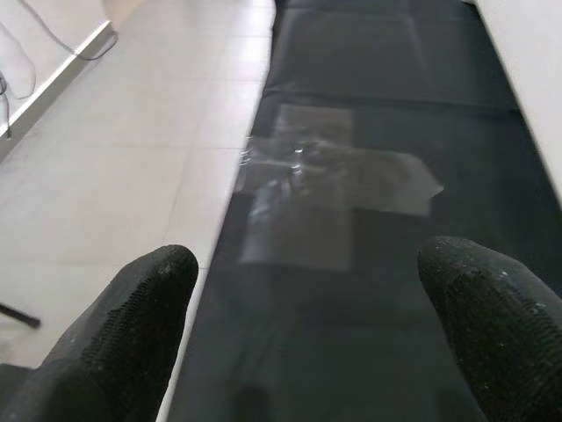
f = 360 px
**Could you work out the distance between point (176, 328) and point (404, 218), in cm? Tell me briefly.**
About 19.9 cm apart.

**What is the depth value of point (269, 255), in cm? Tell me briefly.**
22.9 cm from the camera.

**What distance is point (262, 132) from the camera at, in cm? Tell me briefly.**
Point (262, 132) sits about 30.3 cm away.

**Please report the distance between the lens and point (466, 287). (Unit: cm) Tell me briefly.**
Roughly 7.8 cm.

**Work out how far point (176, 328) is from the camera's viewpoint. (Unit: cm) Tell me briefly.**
8.5 cm from the camera.

